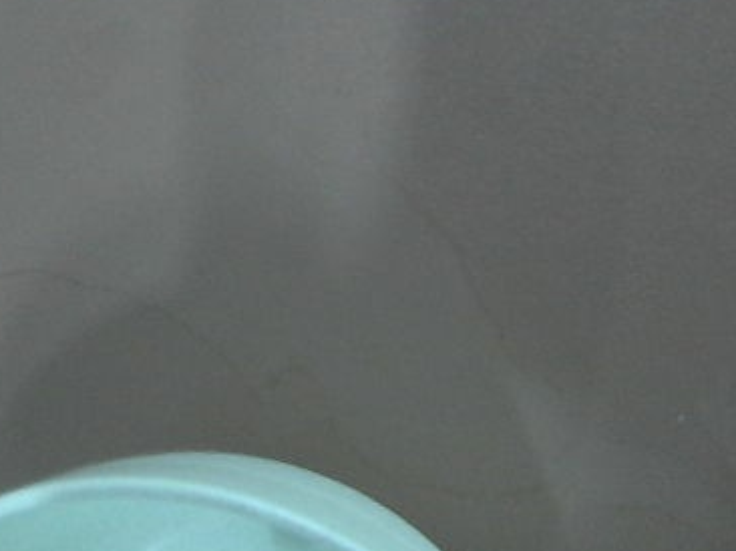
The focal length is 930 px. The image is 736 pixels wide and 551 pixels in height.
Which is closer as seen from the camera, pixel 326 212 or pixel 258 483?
pixel 258 483

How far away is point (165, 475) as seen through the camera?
0.151 metres

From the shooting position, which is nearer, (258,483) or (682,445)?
(258,483)

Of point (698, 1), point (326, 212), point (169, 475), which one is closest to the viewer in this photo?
point (169, 475)

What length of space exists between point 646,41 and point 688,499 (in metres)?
0.092

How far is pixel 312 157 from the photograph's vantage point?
7.54 inches

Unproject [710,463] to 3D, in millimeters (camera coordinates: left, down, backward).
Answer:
(-69, 38, -186)

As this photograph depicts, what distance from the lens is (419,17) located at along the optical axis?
183 mm

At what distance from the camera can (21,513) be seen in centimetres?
15.3

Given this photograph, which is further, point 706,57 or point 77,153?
point 77,153

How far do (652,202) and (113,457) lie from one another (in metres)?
0.128

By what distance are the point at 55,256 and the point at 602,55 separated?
0.124 m

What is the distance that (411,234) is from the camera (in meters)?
0.190

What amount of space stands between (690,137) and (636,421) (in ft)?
0.190

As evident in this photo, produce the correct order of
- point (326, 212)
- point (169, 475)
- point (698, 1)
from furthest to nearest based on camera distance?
point (326, 212) → point (698, 1) → point (169, 475)

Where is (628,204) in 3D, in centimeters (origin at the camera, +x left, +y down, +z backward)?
(-5.2, -1.4, -18.1)

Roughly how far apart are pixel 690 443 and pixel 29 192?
14.9 cm

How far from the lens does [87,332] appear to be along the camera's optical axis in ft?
0.681

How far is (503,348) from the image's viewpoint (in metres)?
0.190

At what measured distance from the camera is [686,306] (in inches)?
7.15

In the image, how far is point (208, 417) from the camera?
0.673 ft

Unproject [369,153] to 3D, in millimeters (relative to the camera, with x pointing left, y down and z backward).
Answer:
(0, -25, -189)

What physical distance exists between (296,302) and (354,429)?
0.030 m
